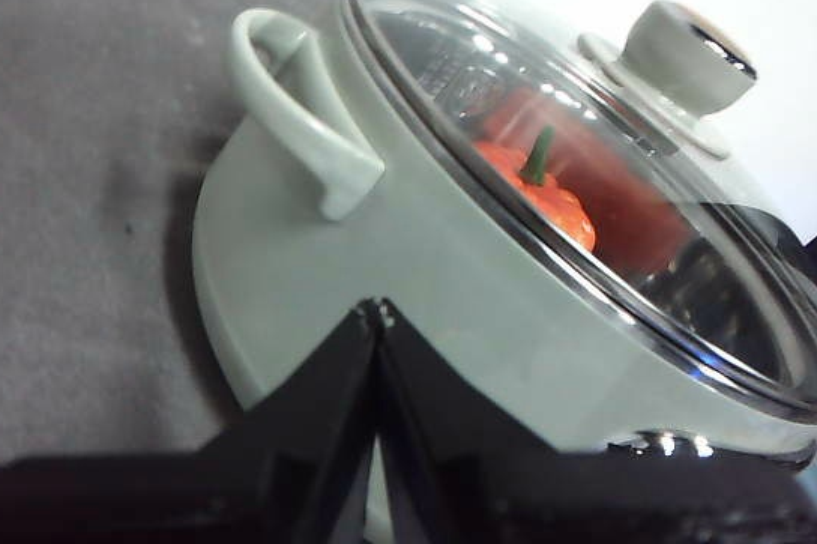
Advance the TCP 3.1 cm along its approach direction: would it remain short of the steamer @ (364, 274)? Yes or no?
Yes

how much to nudge the hand left or right for the steamer @ (364, 274)
Report lengths in cm.
The sideways correction needed to align the end effector with the steamer @ (364, 274) is 0.3 cm to the left.

